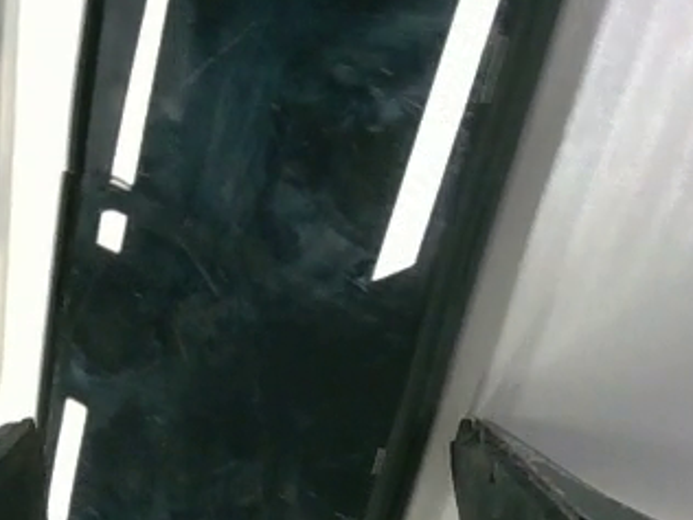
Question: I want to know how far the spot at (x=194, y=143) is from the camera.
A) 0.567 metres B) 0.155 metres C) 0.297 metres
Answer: B)

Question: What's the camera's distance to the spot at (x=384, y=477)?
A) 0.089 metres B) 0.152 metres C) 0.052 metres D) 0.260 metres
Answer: B)

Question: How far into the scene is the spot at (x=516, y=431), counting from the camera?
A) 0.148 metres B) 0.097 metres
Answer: A)

